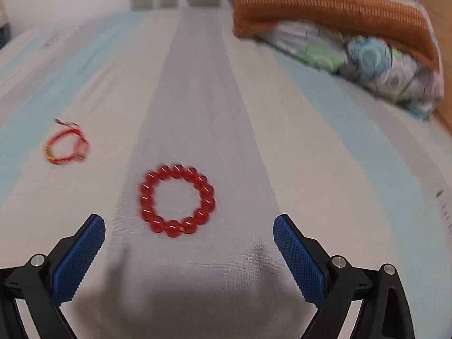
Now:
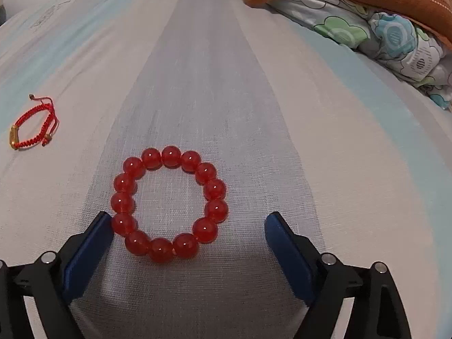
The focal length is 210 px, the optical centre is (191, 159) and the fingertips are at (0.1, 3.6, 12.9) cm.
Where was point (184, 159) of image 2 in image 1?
[185, 172]
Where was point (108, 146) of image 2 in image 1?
[131, 162]
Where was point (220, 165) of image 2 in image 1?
[210, 176]
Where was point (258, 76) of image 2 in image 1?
[240, 110]
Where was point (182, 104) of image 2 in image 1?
[183, 132]
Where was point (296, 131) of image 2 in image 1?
[266, 153]
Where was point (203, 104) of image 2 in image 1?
[198, 132]
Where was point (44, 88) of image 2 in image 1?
[66, 113]
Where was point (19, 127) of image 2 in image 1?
[52, 146]
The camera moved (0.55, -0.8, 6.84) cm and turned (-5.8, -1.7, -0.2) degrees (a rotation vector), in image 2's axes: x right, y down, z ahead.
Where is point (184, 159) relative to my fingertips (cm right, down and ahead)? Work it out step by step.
Same point in image 1: (185, 172)
Lens distortion: small
Without the rotation = (185, 172) rotated by (5.8, 1.7, 0.2) degrees = (191, 151)
Shift in y = 151 − 159 = -8 px, too small to triangulate
Depth by eye ≈ 13.4 cm
Right of the camera = (x − centre x) × depth / focal length = (184 − 191) × 13.4 / 210 = -0.4 cm
Down from the camera = (y − centre y) × depth / focal length = (159 − 159) × 13.4 / 210 = 0.0 cm
From the fingertips = (right, down, depth) − fingertips = (-0.4, 0.0, 13.4) − (0.1, 3.6, 12.9) = (-0.5, -3.6, 0.5) cm
Would the fingertips close on that exact spot? no
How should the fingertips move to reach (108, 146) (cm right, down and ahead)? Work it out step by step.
Same point in image 1: (131, 162)
Lens distortion: too large to triangulate
Depth by eye ≈ 14.5 cm
Right of the camera ≈ -6.1 cm
Down from the camera ≈ -0.9 cm
From the fingertips = (right, down, depth) − fingertips = (-6.1, -0.9, 14.5) − (0.1, 3.6, 12.9) = (-6.2, -4.5, 1.6) cm
Would the fingertips close on that exact spot? no
